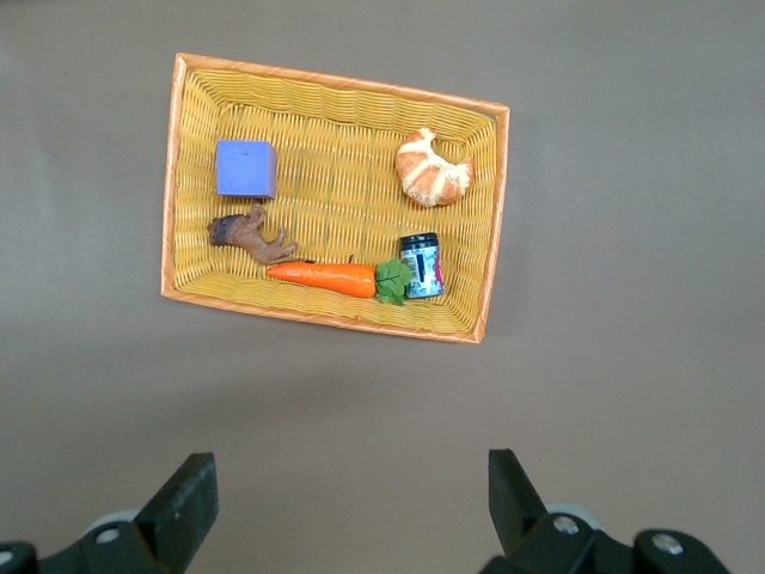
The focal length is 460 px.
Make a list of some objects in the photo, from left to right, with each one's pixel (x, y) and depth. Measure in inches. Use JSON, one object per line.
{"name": "brown toy animal", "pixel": [238, 230], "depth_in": 22.8}
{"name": "blue block", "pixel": [248, 169], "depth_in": 21.3}
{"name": "yellow wicker basket", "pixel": [336, 139], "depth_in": 23.6}
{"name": "orange carrot", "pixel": [352, 279], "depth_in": 22.9}
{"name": "croissant", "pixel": [428, 179], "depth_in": 22.2}

